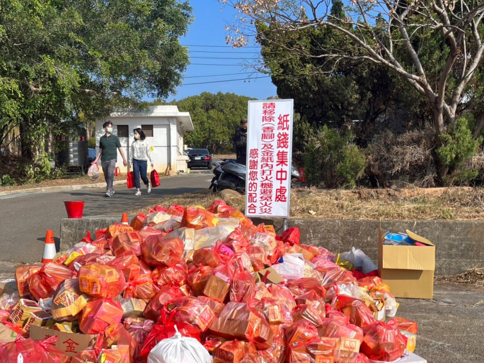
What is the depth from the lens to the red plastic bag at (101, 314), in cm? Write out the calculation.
Edges: (80, 316), (122, 316)
Actual size across the line of sight ≈ 30.8 cm
Size in the image = 122 − 80 = 42 px
Focal length ≈ 560 px
Distance = focal length × actual size ÷ size in the image = 560 × 30.8 ÷ 42 = 410.7 cm
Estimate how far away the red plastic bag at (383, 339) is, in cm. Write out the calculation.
Edges: (361, 344), (406, 344)
Actual size across the line of sight ≈ 32.6 cm
Size in the image = 406 − 361 = 45 px
Distance = focal length × actual size ÷ size in the image = 560 × 32.6 ÷ 45 = 405.7 cm
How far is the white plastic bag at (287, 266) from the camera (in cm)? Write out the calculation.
Edges: (272, 267), (305, 267)
Actual size across the line of sight ≈ 31.2 cm
Size in the image = 305 − 272 = 33 px
Distance = focal length × actual size ÷ size in the image = 560 × 31.2 ÷ 33 = 529.5 cm
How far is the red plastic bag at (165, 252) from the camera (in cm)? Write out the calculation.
Edges: (141, 250), (183, 250)
Actual size across the line of sight ≈ 36.8 cm
Size in the image = 183 − 141 = 42 px
Distance = focal length × actual size ÷ size in the image = 560 × 36.8 ÷ 42 = 490.7 cm
